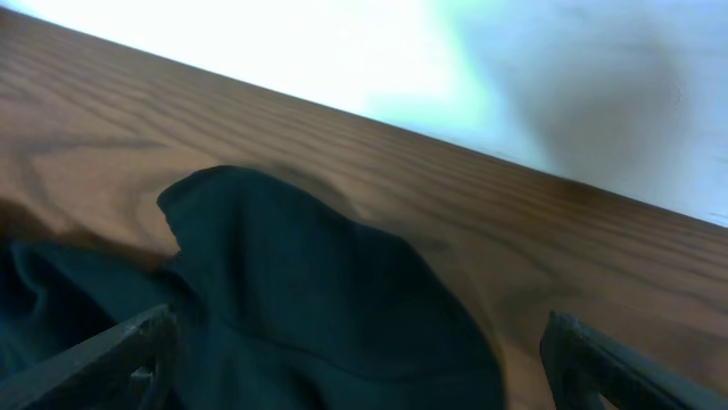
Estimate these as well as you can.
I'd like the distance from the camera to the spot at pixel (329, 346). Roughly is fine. about 20 cm
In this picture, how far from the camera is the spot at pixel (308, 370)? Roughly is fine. about 20 cm
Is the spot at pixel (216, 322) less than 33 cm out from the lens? yes
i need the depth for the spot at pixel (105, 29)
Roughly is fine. about 27 cm
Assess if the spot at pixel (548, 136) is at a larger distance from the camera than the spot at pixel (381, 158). no
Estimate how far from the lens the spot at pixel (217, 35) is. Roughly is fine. about 23 cm
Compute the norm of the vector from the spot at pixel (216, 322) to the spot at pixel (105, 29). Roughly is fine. about 23 cm
